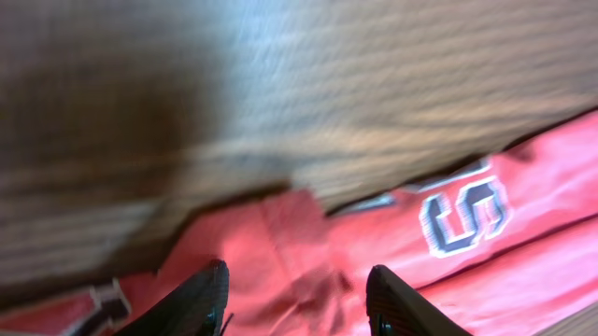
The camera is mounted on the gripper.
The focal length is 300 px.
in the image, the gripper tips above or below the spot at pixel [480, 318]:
above
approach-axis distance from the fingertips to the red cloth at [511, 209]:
2.7 inches
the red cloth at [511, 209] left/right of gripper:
right
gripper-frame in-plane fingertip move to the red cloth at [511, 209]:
right 4.7 inches; down 0.9 inches
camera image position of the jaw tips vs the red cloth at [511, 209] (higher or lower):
lower
